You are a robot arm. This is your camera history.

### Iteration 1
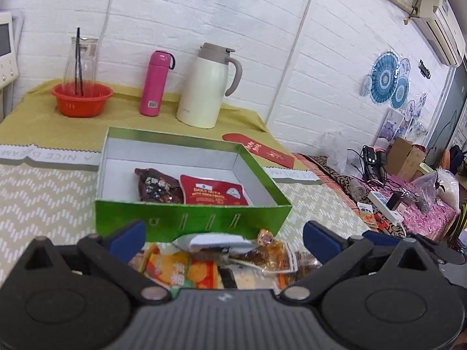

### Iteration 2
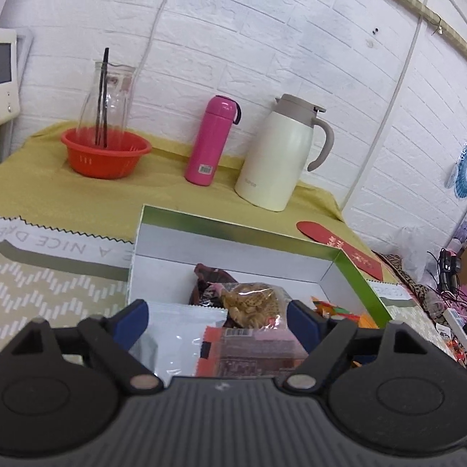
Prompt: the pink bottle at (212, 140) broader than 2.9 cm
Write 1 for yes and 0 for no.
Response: 1

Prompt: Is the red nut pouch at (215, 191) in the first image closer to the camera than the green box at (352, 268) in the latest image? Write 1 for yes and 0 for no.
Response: 0

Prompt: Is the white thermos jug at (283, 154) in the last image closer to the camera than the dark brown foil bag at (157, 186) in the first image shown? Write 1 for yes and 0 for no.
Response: 0

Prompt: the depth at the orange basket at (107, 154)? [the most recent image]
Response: 39.3 cm

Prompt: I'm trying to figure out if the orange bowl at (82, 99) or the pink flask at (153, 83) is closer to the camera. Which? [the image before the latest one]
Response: The orange bowl

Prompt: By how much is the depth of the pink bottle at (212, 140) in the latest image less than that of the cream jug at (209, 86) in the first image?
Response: 16.0 cm

